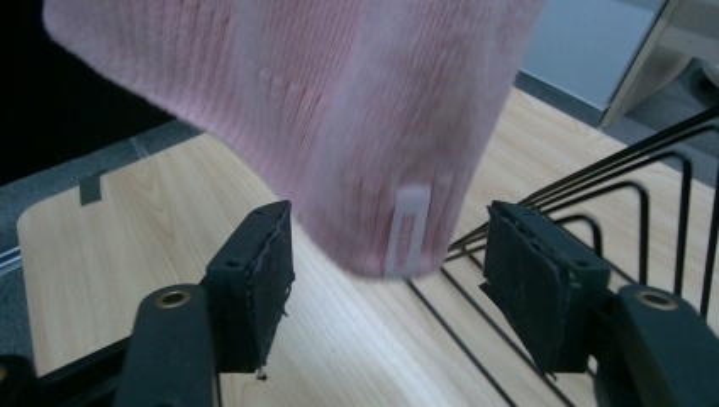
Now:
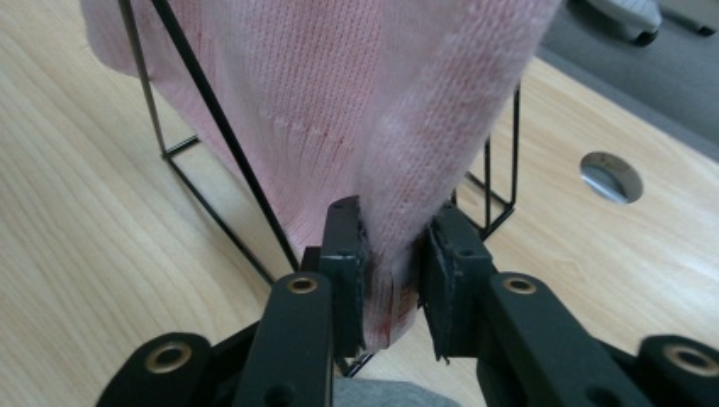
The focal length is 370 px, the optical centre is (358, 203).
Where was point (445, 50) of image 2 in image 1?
moved
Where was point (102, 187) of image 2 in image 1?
[360, 299]
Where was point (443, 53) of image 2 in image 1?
moved
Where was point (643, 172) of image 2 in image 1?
out of view
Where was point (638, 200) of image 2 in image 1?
out of view
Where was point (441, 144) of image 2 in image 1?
moved
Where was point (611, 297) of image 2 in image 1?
out of view
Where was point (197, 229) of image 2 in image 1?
[439, 344]
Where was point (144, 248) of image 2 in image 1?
[401, 357]
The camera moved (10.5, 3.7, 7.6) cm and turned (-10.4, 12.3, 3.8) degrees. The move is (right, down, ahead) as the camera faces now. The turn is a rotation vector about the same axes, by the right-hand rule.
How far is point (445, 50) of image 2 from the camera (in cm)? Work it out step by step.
Match in image 1: it moved, so can't triangulate
Estimated depth ≈ 6.4 cm
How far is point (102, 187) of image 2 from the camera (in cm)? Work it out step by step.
Match in image 1: (360, 299)
Lens distortion: small
With the camera's turn undone = (360, 299) rotated by (10.4, -12.3, -3.8) degrees = (285, 233)
Disparity in x = 285 - 102 = 183 px
Pixels from centre = 285 - 358 = -73 px
Depth = (focal length · move right - pixels from centre · move ahead) / disparity = (370 · 10.5 - (-73) · 7.6) / 183 = (3885 - (-554.8)) / 183 = 4439.8 / 183 = 24.3 cm
